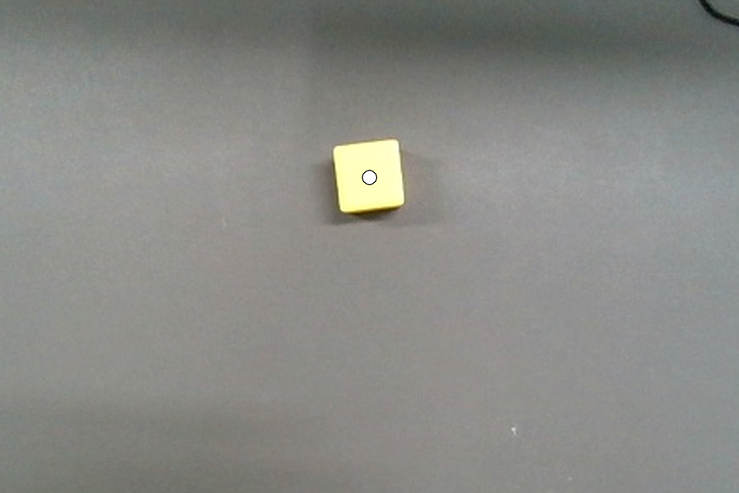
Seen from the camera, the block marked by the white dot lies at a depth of 49.5 centimeters.
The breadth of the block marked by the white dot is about 5.3 centimeters.
